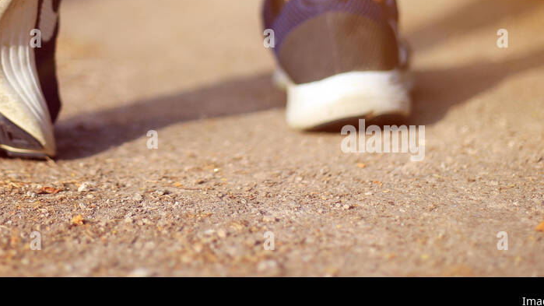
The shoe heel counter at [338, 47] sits 87cm from the camera.
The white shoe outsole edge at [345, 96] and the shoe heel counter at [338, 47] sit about 3cm from each other.
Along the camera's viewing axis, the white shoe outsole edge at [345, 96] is 86cm out.
